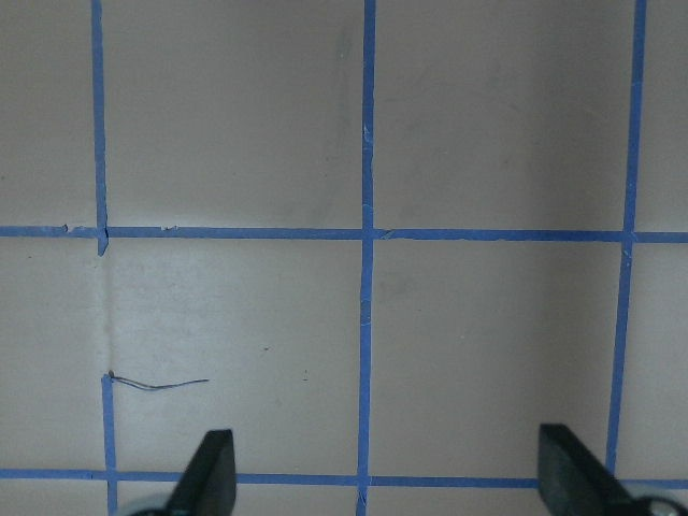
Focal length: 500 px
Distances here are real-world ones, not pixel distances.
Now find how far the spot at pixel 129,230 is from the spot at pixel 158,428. 19.4 centimetres
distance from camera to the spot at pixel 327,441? 48.5 centimetres
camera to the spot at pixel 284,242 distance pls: 46.5 centimetres
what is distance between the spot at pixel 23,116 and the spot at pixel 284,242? 26.5 centimetres
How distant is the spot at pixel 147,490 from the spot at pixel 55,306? 20.2 centimetres
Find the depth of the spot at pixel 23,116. 45.6 centimetres
